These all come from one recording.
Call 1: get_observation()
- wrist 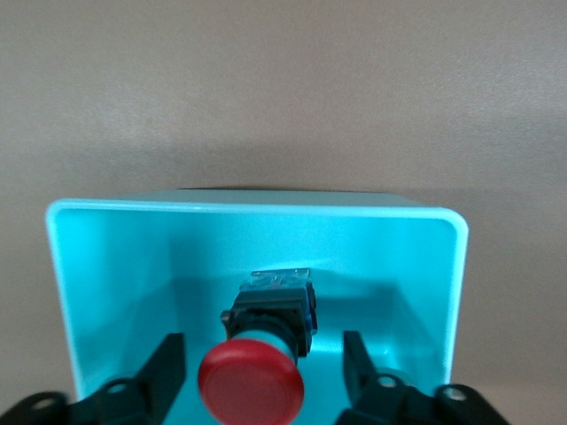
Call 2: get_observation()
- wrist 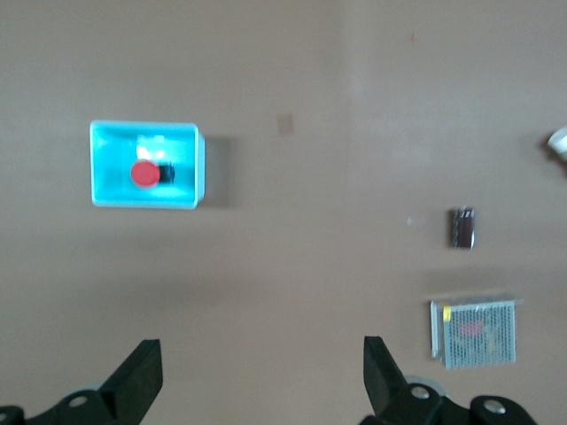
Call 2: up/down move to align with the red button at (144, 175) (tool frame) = 9.0 cm up
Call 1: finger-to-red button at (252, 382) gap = 5.2 cm
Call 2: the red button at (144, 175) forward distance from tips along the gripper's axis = 29.3 cm
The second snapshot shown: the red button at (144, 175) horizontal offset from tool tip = 17.5 cm left
